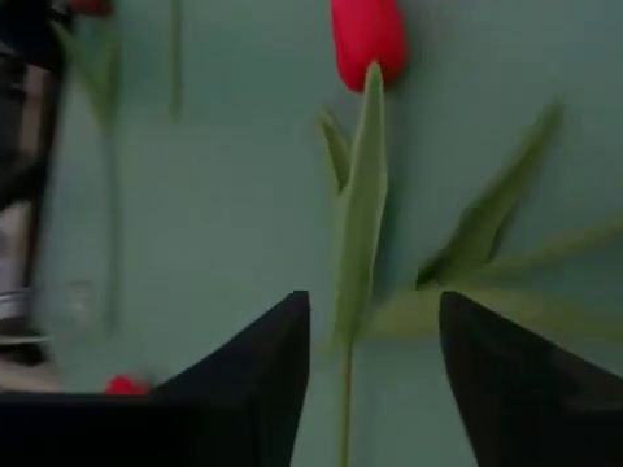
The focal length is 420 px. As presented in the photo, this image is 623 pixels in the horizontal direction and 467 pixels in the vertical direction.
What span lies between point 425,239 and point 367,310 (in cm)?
4.1

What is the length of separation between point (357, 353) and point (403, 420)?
0.04 metres

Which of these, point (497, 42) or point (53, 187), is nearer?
point (497, 42)

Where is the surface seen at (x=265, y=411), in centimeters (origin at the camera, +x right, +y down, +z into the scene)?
(-0.7, 2.7, 6.5)

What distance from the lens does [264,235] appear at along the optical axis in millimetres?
242

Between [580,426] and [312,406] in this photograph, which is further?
[312,406]

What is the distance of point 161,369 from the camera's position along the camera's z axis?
326 millimetres

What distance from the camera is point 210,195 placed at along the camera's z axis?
0.906 feet

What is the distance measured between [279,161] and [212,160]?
2.49 inches

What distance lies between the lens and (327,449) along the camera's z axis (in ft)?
0.70

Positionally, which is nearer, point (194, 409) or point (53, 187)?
point (194, 409)

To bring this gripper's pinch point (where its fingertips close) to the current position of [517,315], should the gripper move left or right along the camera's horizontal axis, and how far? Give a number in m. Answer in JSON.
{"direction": "right", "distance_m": 0.054}

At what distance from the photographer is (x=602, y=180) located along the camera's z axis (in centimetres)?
12.9

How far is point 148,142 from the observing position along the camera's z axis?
0.33 m

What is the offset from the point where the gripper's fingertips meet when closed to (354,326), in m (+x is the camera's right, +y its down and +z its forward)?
(0.002, 0.022, 0.079)

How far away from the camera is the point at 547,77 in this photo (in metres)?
0.14

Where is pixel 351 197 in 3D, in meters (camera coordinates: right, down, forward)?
(0.017, -0.015, 0.174)

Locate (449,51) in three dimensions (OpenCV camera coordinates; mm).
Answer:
(54, -72, 163)

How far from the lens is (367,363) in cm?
19.4

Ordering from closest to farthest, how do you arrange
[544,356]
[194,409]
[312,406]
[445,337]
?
[194,409] → [544,356] → [445,337] → [312,406]

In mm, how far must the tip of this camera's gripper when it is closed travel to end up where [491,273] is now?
66

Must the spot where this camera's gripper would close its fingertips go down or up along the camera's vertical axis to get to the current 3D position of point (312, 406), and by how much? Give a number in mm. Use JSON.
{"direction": "down", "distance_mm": 71}

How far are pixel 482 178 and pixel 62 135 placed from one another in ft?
1.48

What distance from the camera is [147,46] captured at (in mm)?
330

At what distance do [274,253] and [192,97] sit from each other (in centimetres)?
13.0

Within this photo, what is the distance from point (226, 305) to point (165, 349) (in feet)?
0.29

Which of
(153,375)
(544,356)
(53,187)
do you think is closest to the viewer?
(544,356)
